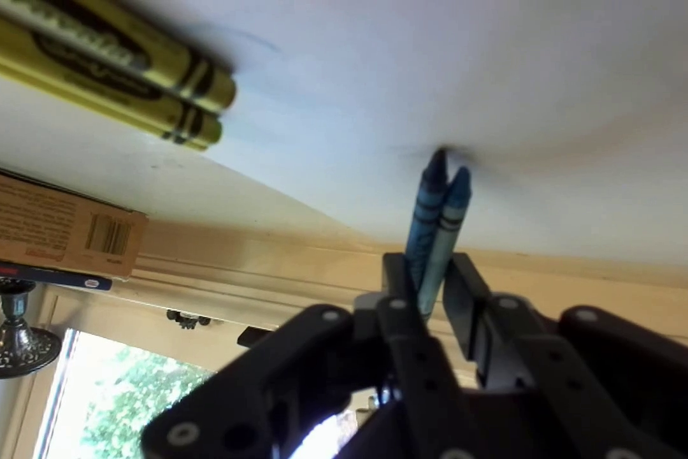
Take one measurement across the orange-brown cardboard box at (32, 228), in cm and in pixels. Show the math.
True size ≈ 5.2 cm
Endpoints: (26, 265), (40, 184)
Apparent size = √((40 - 26)² + (265 - 184)²) = 82 px
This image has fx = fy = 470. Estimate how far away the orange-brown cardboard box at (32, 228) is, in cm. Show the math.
Depth = focal length · true size / apparent size = 470 · 5.2 / 82 = 29.8 cm
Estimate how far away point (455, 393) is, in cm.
8.5
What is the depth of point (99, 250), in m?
0.339
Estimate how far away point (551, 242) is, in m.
0.217
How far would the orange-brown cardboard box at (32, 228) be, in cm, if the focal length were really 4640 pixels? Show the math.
Depth = focal length · true size / apparent size = 4640 · 5.2 / 82 = 294.2 cm
